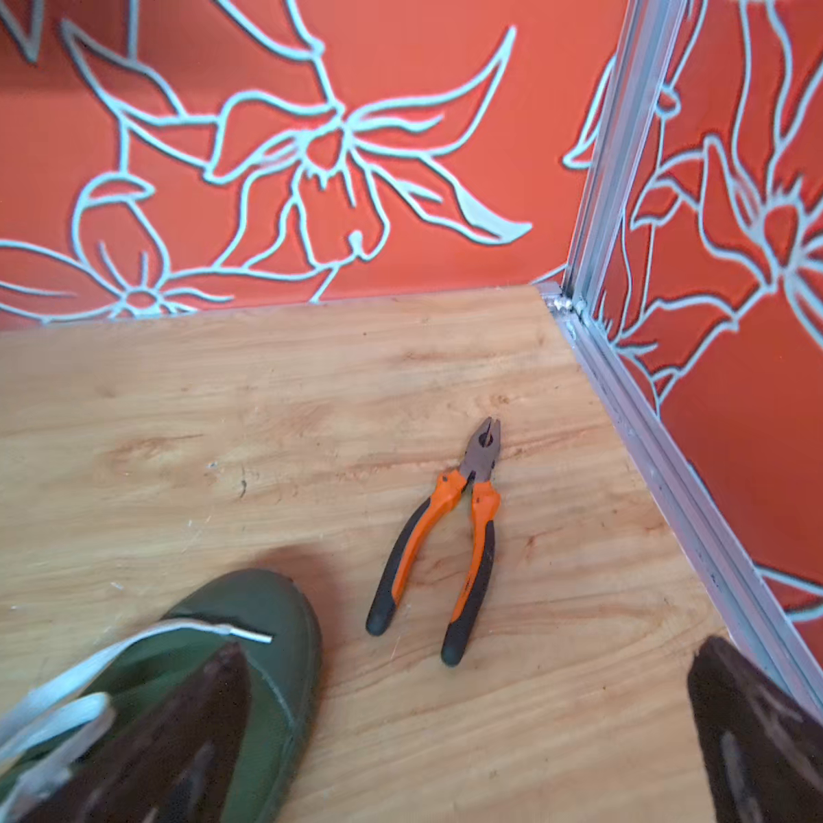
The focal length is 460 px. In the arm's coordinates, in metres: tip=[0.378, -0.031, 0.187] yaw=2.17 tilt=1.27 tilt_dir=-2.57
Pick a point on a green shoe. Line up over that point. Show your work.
Green shoe: at (252, 610)
Going straight down, the gripper lands at: (444, 808)
Offset right in the picture: about -0.102 m
Offset up in the picture: about 0.065 m
Picture right, in the arm's axes = (cos(yaw), sin(yaw)) = (cos(2.17), sin(2.17)) = (-0.564, 0.826)
Picture up, in the arm's axes = (-sin(yaw), cos(yaw)) = (-0.826, -0.564)
Move = offset right * picture right + offset up * picture up = -0.102 * (-0.564, 0.826) + 0.065 * (-0.826, -0.564) = (0.004, -0.121) m
Goal = tip + move = (0.378, -0.031) + (0.004, -0.121) = (0.382, -0.152) m
Distance to move = sqrt(0.004^2 + (-0.121)^2) = 0.121 m
Lined up before moving (within 0.02 m)? 0.121 >= 0.02, so no
